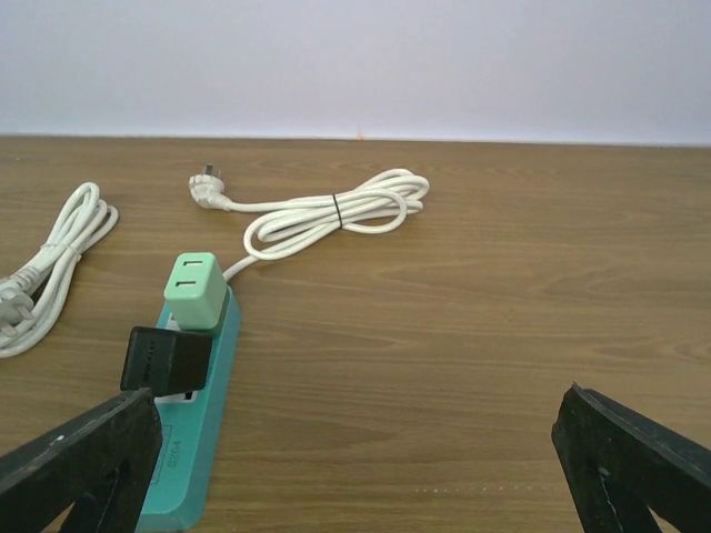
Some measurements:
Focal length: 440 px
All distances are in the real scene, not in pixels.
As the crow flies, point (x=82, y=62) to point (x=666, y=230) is 655 mm.
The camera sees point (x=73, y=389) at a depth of 303 mm.
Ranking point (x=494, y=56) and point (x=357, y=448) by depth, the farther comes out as point (x=494, y=56).
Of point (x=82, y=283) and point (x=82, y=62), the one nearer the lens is point (x=82, y=283).
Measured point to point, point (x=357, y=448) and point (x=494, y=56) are 430 mm apart.
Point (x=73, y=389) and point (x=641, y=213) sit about 519 mm from each other.
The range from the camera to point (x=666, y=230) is 412 mm.
